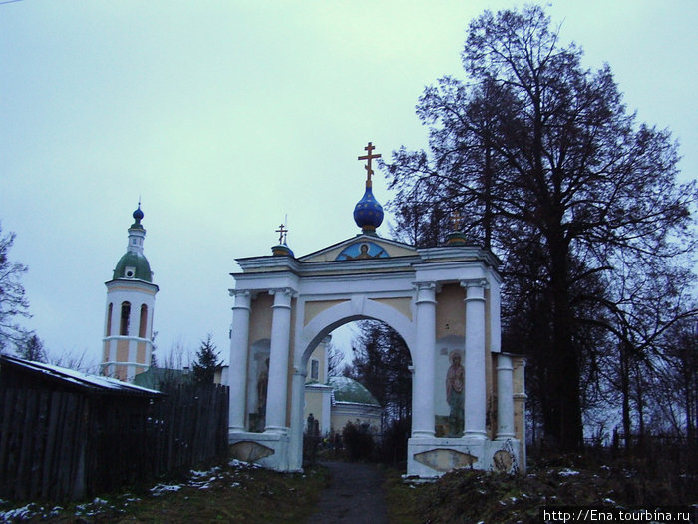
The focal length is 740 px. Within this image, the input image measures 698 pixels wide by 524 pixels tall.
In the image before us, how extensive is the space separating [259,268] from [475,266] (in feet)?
18.6

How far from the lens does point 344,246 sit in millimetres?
19266

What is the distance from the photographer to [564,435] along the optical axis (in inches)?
798

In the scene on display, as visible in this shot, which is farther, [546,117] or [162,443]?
[546,117]

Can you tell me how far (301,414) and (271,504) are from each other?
562cm

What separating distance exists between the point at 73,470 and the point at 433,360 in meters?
8.55

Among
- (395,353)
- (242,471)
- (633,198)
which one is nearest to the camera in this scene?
(242,471)

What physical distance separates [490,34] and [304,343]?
11719 millimetres

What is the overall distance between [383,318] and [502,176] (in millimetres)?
6781

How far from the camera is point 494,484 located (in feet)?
38.1

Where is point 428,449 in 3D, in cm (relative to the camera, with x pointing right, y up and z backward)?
(176, -415, -1647)

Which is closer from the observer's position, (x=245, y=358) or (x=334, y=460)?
(x=245, y=358)

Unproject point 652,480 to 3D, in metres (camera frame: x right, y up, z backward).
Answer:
(4.62, -3.32, -11.30)

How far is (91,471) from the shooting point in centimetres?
1161

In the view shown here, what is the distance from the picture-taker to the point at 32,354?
121 ft

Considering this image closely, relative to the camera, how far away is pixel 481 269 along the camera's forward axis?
17.0 meters

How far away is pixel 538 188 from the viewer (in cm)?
2167

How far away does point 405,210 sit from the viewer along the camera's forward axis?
2344 cm

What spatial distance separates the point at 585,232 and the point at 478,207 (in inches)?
132

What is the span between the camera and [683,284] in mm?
20031

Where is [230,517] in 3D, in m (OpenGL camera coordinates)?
(-1.83, -3.96, -11.54)

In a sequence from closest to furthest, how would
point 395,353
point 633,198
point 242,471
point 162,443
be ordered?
point 162,443 < point 242,471 < point 633,198 < point 395,353

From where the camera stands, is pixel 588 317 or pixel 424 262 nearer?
pixel 424 262
